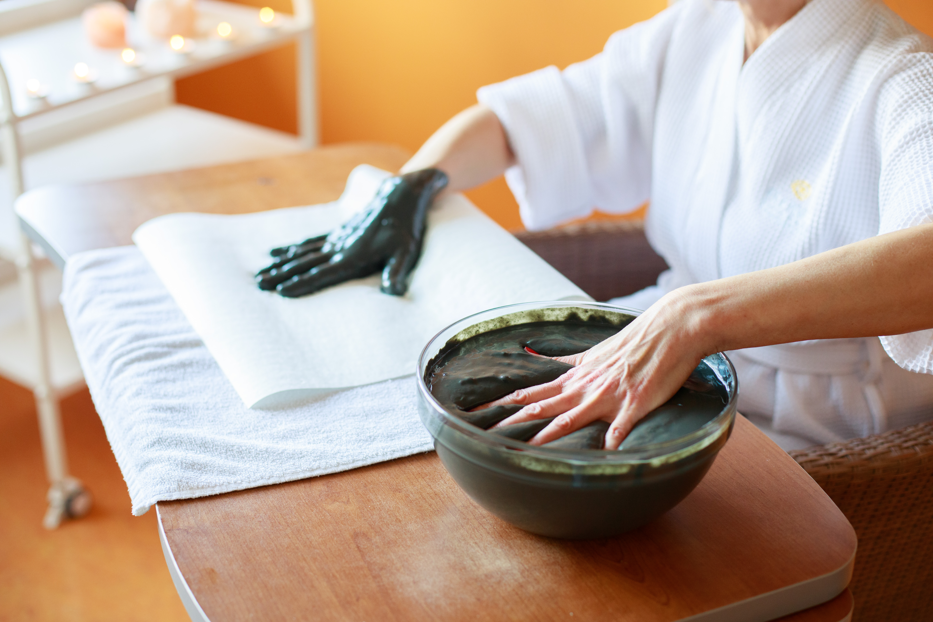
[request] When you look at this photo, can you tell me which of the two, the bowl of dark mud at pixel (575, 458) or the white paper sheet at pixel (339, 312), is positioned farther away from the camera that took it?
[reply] the white paper sheet
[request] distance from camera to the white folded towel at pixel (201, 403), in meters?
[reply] 1.061 meters
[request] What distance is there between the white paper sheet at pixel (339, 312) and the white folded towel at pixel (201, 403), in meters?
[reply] 0.174 meters
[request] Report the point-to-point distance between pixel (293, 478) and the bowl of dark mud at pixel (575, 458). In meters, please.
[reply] 0.247 meters
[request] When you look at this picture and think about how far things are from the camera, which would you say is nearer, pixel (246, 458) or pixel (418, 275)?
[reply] pixel (246, 458)
